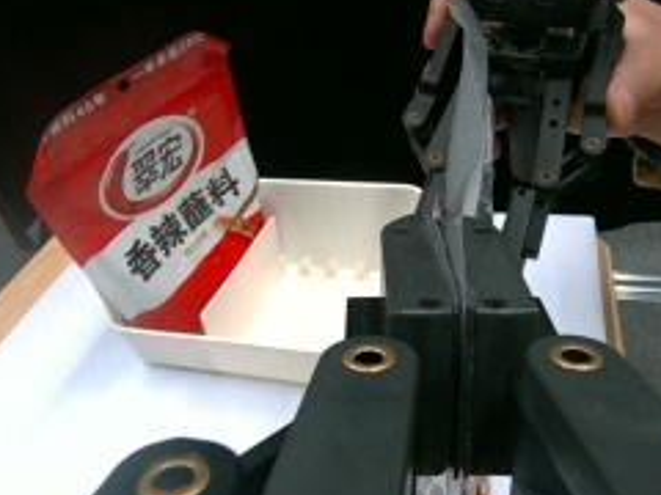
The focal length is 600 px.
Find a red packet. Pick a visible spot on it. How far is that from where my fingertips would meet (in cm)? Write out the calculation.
Where the fingertips would meet: pixel (422, 266), depth ≈ 10.8 cm
Red packet: pixel (141, 188), depth ≈ 40.0 cm
Ahead = object depth - fingertip depth = 40.0 - 10.8 = 29.2 cm
Right of the fingertips ≈ -17.5 cm
Down from the fingertips ≈ -6.5 cm
Distance = sqrt(ahead^2 + right^2 + down^2) = sqrt(29.2^2 + (-17.5)^2 + (-6.5)^2) = 34.7 cm
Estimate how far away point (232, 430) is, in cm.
41.9
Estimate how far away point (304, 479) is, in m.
0.058
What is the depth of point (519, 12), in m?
0.241
